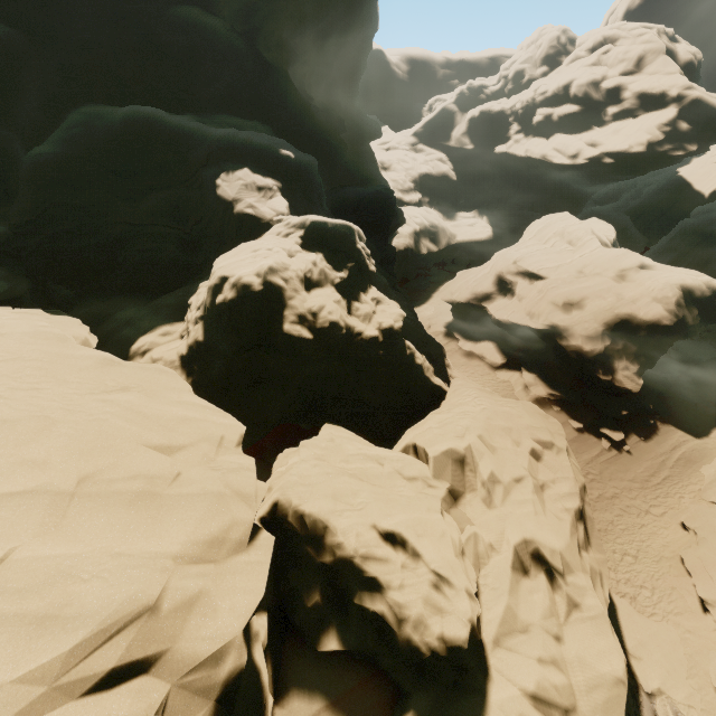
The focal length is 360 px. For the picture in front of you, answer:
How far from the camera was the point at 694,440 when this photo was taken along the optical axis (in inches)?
757

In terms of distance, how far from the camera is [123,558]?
585 cm

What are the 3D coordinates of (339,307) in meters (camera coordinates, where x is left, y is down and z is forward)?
(0.73, -2.03, 14.24)

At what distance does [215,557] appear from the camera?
6.59 m

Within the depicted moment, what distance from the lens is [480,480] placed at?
38.5 feet

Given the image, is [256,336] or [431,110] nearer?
[256,336]

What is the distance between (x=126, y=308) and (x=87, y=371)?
9498 millimetres

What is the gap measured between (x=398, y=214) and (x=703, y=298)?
72.3 ft

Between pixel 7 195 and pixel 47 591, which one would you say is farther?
pixel 7 195

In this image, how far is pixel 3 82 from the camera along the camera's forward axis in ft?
61.4

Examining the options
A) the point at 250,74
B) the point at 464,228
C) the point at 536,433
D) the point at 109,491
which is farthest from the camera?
the point at 464,228

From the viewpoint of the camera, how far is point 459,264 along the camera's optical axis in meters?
44.3

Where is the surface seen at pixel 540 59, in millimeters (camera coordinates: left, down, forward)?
(-24812, -40443, 48562)

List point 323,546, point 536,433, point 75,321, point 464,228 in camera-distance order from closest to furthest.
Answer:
point 323,546 → point 75,321 → point 536,433 → point 464,228

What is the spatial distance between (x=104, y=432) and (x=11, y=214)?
1799 cm

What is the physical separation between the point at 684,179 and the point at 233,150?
218ft

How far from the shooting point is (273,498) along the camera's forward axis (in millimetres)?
8828

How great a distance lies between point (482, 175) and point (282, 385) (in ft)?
161

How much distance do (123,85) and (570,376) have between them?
114ft

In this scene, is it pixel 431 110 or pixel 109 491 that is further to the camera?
pixel 431 110

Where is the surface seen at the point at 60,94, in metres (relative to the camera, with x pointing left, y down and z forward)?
(18.23, -16.17, 21.97)

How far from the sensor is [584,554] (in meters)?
11.9

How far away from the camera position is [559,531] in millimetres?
11531
